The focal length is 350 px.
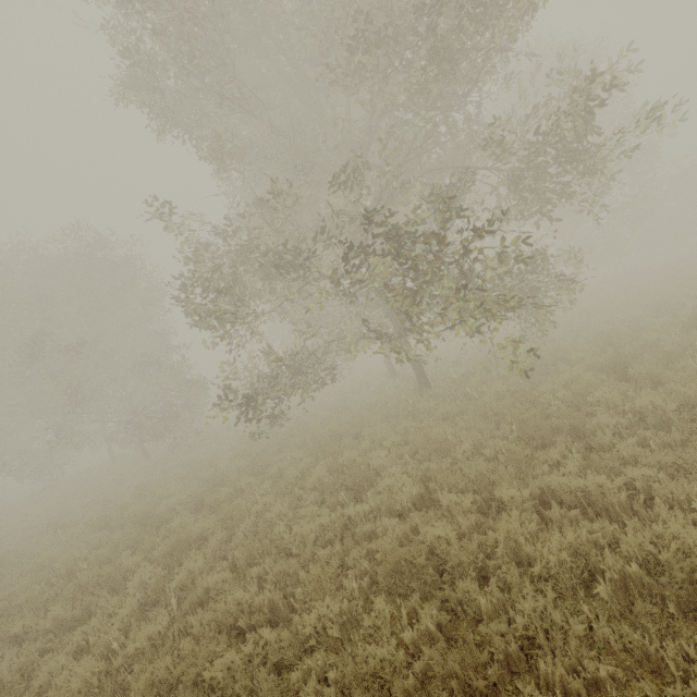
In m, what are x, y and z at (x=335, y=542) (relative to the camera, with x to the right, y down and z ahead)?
(-0.20, 3.12, 5.60)

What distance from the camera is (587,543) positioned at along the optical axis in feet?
11.9

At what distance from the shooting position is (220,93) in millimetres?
10016

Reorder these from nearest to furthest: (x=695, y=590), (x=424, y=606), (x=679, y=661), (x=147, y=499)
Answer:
(x=679, y=661), (x=695, y=590), (x=424, y=606), (x=147, y=499)

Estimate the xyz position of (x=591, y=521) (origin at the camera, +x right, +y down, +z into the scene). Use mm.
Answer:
(3170, 2248, 4539)

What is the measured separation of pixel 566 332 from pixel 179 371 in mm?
20845

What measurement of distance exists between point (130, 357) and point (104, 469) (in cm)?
785

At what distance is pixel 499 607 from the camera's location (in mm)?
3564

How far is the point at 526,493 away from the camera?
492cm

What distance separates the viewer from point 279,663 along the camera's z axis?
4.03 meters

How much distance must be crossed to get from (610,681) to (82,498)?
23.2 m

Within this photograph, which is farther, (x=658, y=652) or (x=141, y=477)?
(x=141, y=477)

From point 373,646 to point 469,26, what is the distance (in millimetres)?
10166

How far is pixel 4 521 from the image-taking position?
18.6 meters

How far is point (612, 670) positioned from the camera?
272 cm

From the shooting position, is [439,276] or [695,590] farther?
[439,276]

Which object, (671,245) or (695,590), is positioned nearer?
(695,590)

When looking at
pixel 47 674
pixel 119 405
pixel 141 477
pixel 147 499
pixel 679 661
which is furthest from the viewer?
pixel 119 405

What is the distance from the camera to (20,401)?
21.5m

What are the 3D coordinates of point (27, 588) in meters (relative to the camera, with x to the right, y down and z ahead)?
(-7.92, 5.93, 8.61)

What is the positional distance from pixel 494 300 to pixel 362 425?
655 cm

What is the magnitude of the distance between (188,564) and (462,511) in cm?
474

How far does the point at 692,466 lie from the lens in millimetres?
4535
